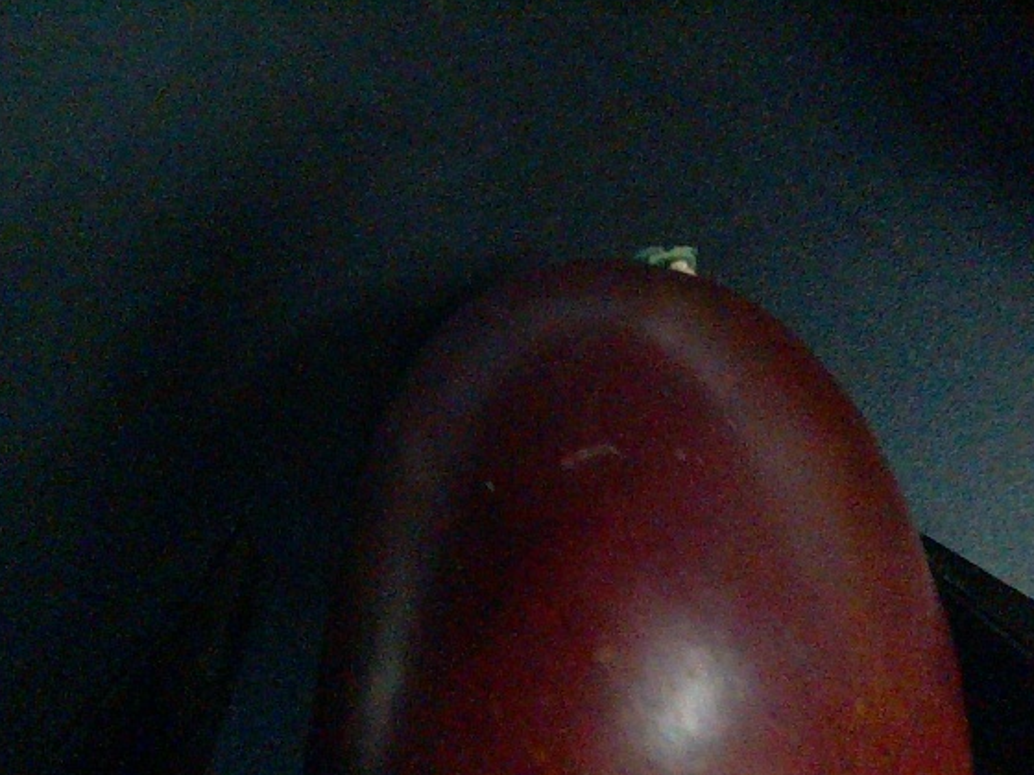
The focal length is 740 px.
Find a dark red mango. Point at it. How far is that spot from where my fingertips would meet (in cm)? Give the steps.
Where the fingertips would meet: at (538, 533), depth ≈ 10.0 cm
Dark red mango: at (641, 582), depth ≈ 6.1 cm
Ahead = object depth - fingertip depth = 6.1 - 10.0 = -3.9 cm
Right of the fingertips ≈ 0.5 cm
Down from the fingertips ≈ -0.5 cm
Straight-line distance = sqrt(ahead^2 + right^2 + down^2) = sqrt((-3.9)^2 + 0.5^2 + (-0.5)^2) = 4.0 cm
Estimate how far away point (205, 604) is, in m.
0.09
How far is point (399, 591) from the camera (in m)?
0.07
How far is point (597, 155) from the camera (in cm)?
11.8
